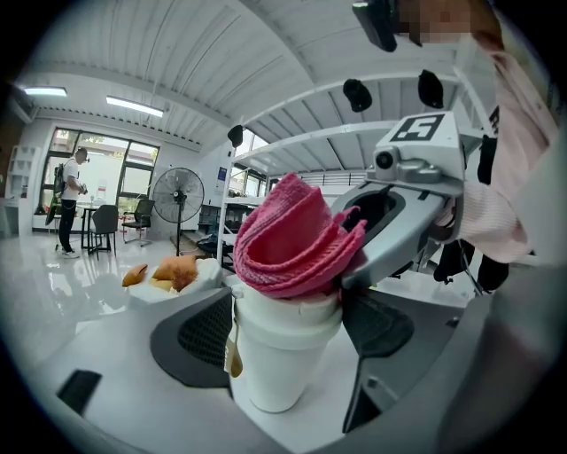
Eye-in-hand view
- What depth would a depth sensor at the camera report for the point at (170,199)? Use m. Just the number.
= 1.42
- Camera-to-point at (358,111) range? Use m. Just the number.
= 0.54
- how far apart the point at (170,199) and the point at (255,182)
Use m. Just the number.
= 3.66
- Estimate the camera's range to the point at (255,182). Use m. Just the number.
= 4.85
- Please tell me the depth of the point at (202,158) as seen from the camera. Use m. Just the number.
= 3.21
